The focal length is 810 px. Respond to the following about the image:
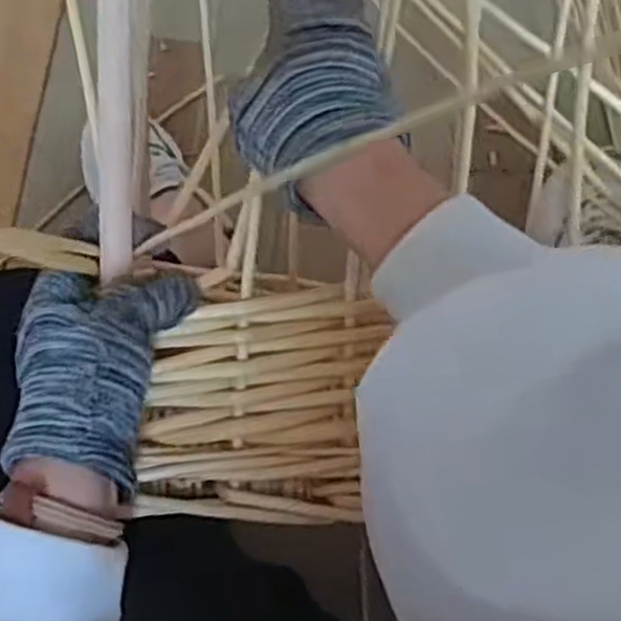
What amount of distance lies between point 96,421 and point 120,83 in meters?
0.15

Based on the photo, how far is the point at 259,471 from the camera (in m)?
0.40

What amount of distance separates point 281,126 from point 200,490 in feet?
0.59

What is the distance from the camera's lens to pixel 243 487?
1.306 feet

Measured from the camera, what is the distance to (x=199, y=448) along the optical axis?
0.39 meters

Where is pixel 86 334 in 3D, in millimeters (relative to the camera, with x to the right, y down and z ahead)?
(-91, 10, 318)

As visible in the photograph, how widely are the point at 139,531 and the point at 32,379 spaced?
23.2 cm

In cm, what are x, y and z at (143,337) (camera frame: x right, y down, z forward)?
(-7.0, 1.1, 33.0)

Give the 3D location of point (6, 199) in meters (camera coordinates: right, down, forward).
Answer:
(-0.349, -0.126, 0.880)

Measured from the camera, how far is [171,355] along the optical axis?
38.0 centimetres

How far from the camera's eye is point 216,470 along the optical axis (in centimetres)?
39.3

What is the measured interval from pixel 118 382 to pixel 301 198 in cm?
10.6

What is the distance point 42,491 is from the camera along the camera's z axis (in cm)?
29.9

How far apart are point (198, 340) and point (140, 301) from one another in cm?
4.9

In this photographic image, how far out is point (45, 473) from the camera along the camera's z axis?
30.5 cm

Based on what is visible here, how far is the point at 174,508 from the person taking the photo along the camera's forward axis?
38.9 centimetres

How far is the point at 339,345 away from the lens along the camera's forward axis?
0.39 metres
